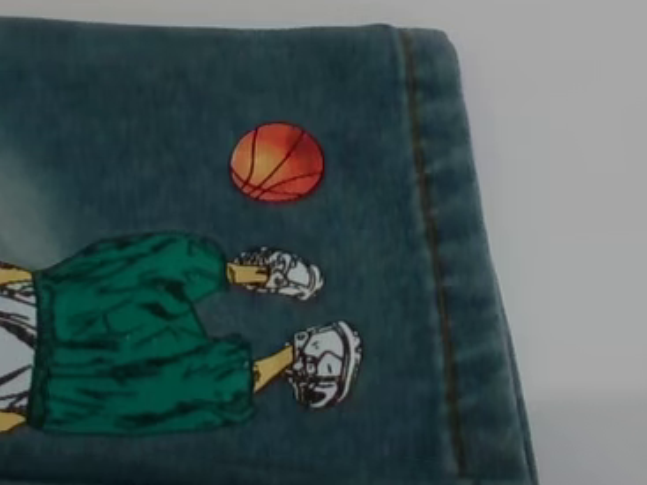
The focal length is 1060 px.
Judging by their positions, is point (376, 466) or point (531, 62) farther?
point (531, 62)

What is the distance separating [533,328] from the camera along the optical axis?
284 millimetres

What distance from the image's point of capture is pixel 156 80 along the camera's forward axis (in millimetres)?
322

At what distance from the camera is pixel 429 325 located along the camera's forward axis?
0.925 feet

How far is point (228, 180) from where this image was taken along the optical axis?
1.004 feet

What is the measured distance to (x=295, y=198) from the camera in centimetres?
30.3

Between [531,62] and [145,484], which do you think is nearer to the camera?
[145,484]

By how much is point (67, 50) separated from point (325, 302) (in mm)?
115

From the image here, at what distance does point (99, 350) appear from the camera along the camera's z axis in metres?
0.280

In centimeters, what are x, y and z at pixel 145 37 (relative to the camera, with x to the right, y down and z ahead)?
(-5.5, -6.3, 33.1)

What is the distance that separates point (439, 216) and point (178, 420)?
92 mm

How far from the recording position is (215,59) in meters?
0.326

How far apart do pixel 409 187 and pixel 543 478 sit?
0.089 m

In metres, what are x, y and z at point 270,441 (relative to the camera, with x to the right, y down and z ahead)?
(-0.013, 0.050, 0.264)

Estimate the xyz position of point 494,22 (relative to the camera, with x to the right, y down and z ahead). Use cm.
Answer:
(5.4, -7.0, 34.0)

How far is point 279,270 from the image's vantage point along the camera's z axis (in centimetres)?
29.1

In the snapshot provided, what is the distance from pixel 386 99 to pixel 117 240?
8.9cm

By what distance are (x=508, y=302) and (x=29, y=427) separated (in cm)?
12.9

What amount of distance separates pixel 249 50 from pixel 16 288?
0.100 m

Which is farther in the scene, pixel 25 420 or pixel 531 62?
pixel 531 62

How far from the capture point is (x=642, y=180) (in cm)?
30.9
